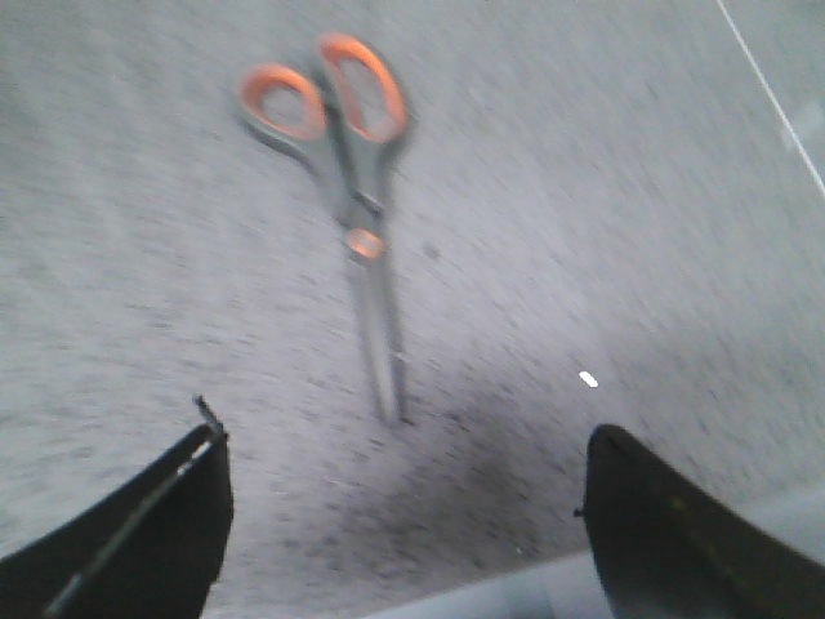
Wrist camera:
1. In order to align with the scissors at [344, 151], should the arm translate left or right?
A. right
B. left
B
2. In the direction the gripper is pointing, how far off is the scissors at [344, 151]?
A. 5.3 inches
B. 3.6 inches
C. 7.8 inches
C
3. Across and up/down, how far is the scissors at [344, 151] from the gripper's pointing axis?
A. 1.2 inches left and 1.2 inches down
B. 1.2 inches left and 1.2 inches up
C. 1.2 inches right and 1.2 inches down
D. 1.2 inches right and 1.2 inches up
B
